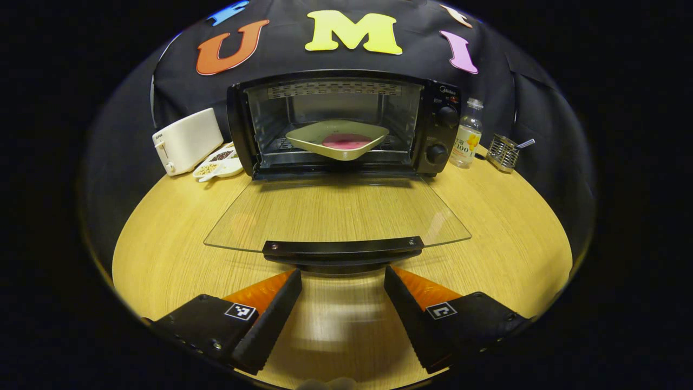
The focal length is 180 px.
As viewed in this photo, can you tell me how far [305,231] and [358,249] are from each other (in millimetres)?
85

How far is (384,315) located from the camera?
0.117 meters

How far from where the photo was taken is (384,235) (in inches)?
7.48

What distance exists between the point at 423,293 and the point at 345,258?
0.232ft

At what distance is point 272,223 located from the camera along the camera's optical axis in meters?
0.202

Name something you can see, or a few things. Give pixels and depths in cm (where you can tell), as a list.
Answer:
- round wooden table (162, 239)
- bottle (466, 142): 27.2 cm
- electric oven (346, 124): 30.5 cm
- white toaster (187, 141)
- door handle (342, 247): 13.3 cm

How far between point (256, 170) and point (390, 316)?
0.898 feet

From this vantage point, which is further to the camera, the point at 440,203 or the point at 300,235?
the point at 440,203

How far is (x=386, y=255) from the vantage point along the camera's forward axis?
137mm

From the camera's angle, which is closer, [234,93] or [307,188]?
[234,93]

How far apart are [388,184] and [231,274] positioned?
10.17 inches

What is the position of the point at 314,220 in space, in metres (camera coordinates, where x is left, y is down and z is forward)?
(0.037, 0.030, 0.208)

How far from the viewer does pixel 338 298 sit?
0.437 feet

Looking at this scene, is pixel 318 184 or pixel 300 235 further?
pixel 318 184

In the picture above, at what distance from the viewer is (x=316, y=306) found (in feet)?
0.412

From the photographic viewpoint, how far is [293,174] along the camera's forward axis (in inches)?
9.66

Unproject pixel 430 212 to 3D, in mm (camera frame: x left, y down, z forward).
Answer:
(-119, 21, 218)

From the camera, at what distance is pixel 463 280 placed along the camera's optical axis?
0.135 m
